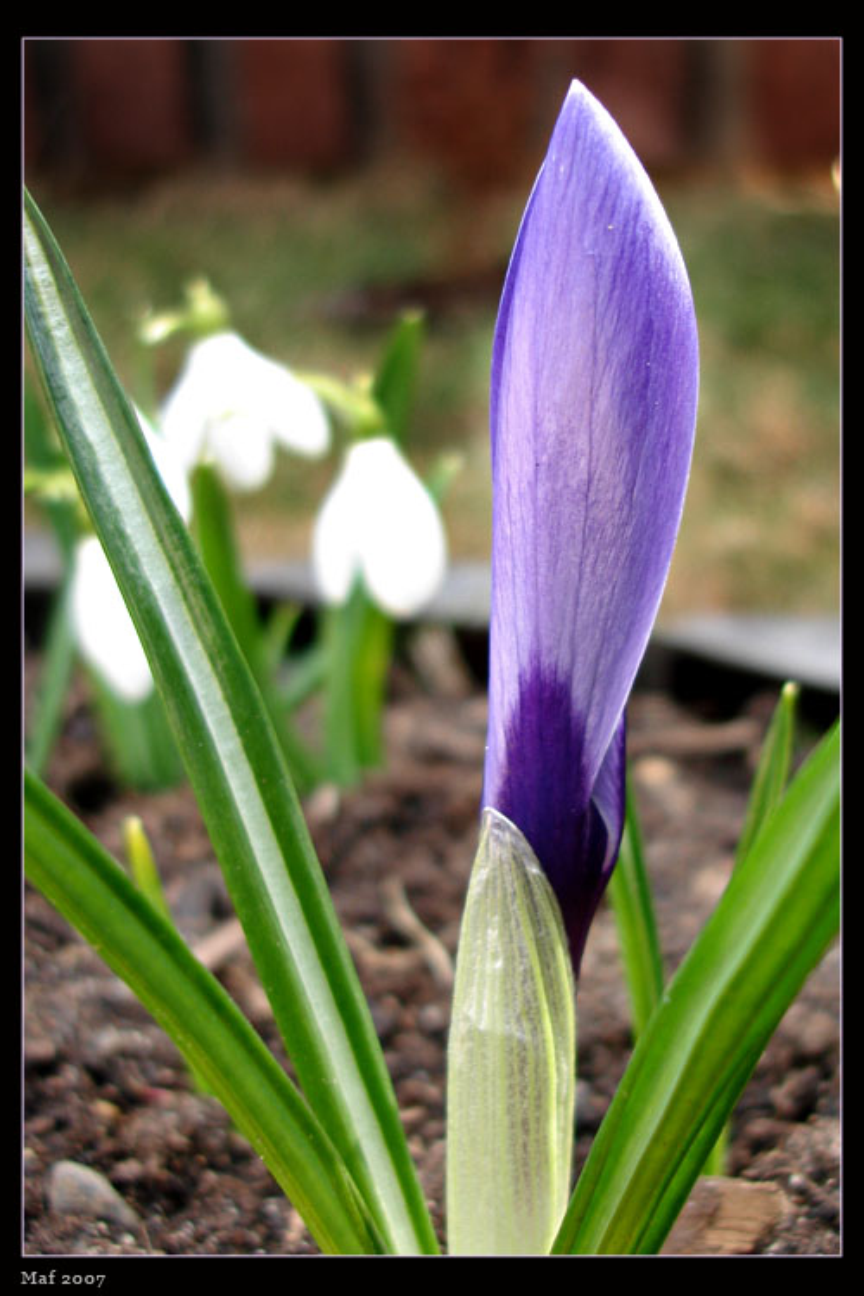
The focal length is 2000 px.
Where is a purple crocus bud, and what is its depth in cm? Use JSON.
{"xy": [581, 496], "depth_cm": 11.9}
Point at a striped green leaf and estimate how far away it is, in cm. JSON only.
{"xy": [223, 749], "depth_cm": 12.7}
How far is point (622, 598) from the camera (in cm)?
12.1
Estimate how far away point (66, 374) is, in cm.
12.6
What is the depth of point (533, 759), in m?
0.124
